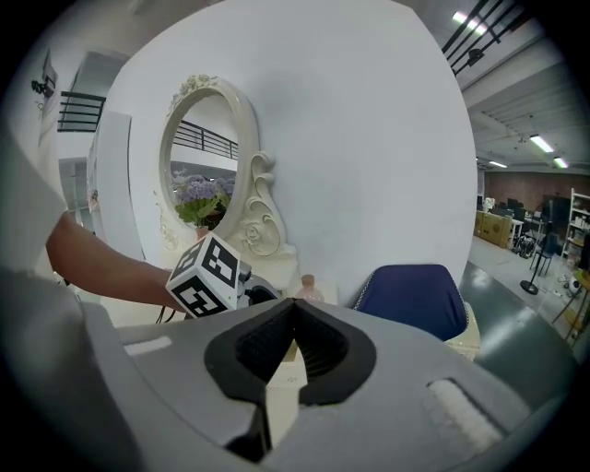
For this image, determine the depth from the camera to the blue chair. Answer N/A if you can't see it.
13.0 in

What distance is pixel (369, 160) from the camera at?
13.0 in

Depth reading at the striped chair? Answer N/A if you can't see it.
N/A

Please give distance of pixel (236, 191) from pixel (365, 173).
14.7 in

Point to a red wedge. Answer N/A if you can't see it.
N/A

